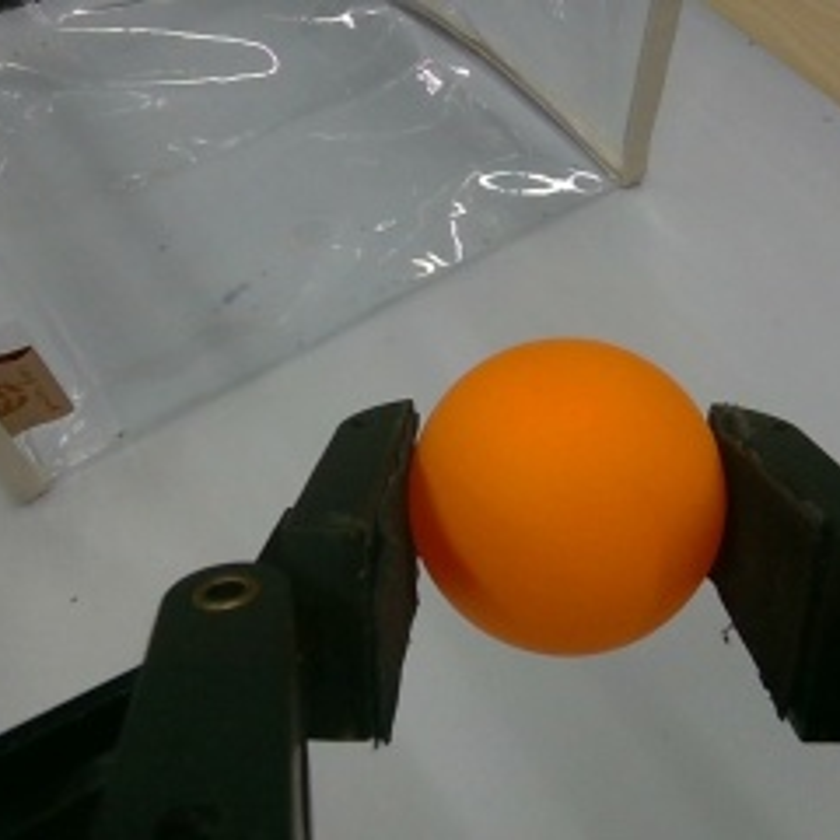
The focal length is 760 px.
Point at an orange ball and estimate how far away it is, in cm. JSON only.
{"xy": [565, 481], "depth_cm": 7.8}
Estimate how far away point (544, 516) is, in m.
0.078
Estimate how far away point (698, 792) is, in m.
0.197
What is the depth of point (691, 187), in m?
0.306
